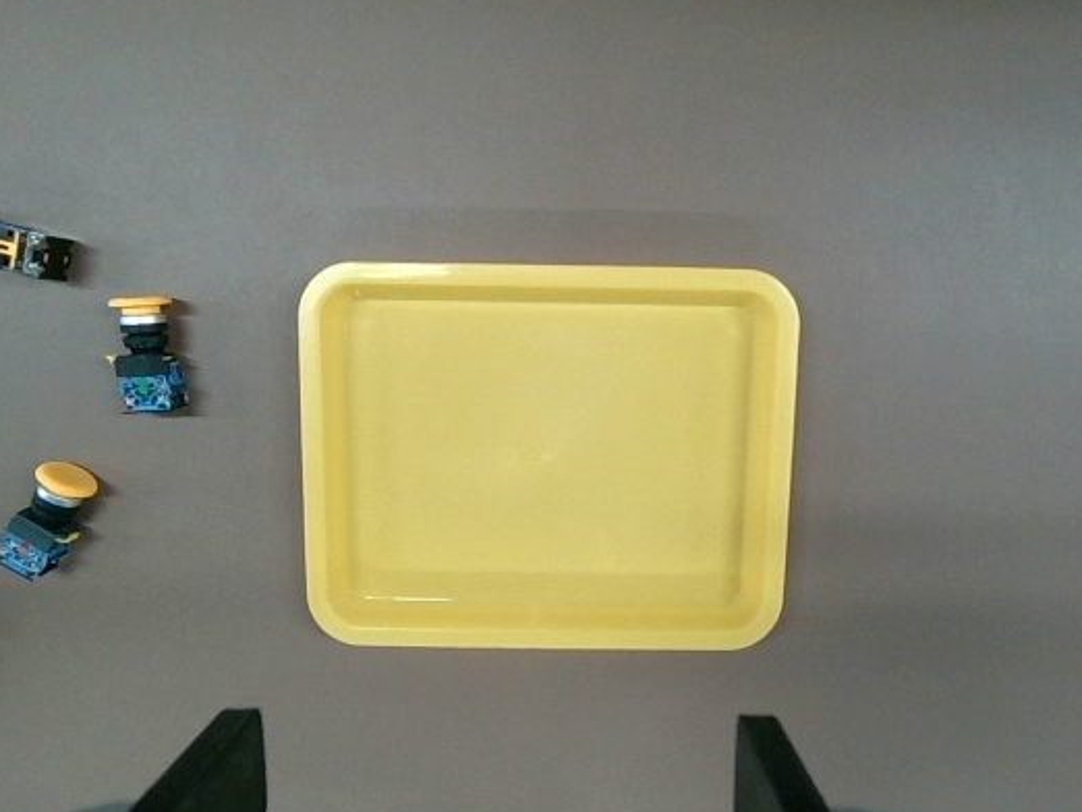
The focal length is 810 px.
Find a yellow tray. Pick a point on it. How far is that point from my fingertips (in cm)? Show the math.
Where the fingertips would meet: at (510, 734), depth ~ 16.4 cm
Yellow tray: at (320, 462), depth ~ 54.4 cm
Forward = object depth - fingertip depth = 54.4 - 16.4 = 38.0 cm
Right of the fingertips ~ -15.4 cm
Down from the fingertips ~ -4.6 cm
Distance = sqrt(forward**2 + right**2 + down**2) = sqrt(38.0**2 + (-15.4)**2 + (-4.6)**2) = 41.3 cm
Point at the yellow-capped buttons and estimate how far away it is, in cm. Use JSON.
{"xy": [46, 520], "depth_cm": 54.7}
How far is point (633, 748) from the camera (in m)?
0.60
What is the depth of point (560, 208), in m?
0.55
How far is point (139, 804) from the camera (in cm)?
11.6
